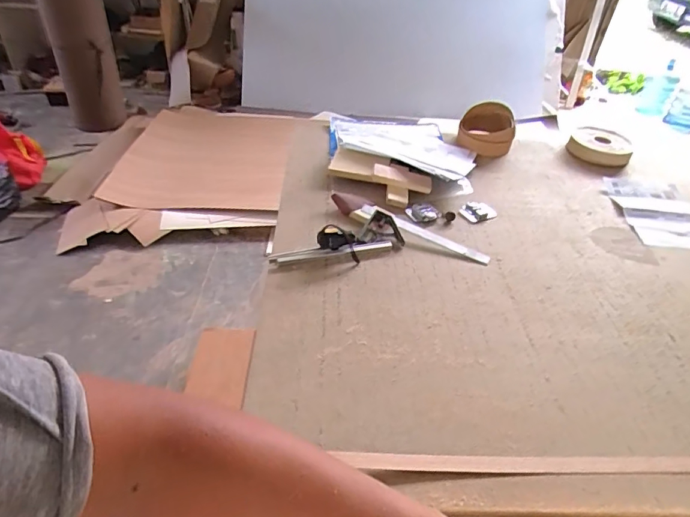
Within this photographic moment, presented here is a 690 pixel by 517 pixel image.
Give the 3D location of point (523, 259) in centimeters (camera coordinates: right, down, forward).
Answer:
(39.4, 0.2, 101.4)

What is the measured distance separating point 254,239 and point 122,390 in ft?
7.05

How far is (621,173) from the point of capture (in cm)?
140.0

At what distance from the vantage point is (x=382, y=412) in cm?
67.9

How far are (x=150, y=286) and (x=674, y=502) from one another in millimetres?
1890

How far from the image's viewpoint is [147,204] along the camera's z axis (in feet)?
8.03

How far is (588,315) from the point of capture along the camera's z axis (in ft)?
2.94

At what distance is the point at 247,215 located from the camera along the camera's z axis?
7.868 feet

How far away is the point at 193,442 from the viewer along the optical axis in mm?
256

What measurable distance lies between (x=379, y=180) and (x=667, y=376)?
0.73 m

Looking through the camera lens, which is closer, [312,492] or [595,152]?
[312,492]

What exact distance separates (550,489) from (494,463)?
76 millimetres

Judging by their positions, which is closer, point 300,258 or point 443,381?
point 443,381

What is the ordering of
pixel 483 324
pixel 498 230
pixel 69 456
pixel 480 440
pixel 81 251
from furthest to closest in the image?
pixel 81 251 → pixel 498 230 → pixel 483 324 → pixel 480 440 → pixel 69 456

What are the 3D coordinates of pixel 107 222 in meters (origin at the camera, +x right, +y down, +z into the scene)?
(-1.216, -0.183, 2.357)

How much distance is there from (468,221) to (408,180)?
19.1cm

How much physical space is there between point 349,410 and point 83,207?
7.571 ft

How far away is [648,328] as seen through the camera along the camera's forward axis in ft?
2.89

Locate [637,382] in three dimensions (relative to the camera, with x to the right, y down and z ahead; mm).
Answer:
(490, 207, 770)

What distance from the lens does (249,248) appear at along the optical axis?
2308mm

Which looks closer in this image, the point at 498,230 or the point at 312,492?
the point at 312,492

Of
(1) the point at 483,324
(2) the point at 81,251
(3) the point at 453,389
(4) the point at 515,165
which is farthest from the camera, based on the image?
(2) the point at 81,251

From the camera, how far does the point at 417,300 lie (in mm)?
875
